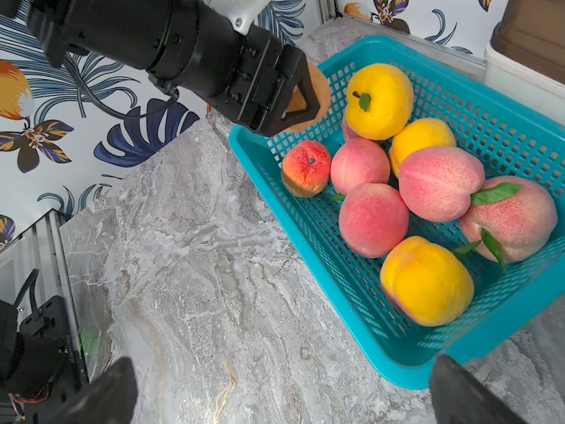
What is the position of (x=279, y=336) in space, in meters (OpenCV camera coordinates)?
(-0.004, 0.137, 0.360)

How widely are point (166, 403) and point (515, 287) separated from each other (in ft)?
1.239

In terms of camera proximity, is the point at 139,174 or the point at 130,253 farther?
the point at 139,174

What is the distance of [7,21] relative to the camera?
1.394 feet

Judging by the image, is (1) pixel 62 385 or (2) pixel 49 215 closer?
(1) pixel 62 385

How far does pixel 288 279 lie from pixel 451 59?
45.7cm

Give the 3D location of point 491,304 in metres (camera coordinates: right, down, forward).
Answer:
(0.171, 0.070, 0.244)

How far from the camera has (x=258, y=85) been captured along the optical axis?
0.221 meters

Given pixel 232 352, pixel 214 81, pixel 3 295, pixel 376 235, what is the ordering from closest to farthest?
pixel 214 81 < pixel 376 235 < pixel 232 352 < pixel 3 295

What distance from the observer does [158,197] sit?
541 millimetres

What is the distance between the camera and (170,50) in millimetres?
193

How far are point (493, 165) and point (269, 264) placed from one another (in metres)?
0.295

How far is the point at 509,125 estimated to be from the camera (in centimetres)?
30.2

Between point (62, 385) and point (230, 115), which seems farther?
point (62, 385)

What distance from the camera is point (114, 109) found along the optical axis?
0.572 metres

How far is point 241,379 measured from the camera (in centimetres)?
35.0

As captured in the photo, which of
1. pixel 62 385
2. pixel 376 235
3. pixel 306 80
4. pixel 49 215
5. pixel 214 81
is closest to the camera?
pixel 214 81

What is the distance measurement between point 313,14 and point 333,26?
7.9 cm

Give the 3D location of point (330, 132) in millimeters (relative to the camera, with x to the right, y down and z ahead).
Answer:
(76, -120, 476)

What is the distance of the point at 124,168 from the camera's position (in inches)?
25.57

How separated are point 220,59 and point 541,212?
30.0cm

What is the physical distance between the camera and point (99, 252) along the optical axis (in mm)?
517

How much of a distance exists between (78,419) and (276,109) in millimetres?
212
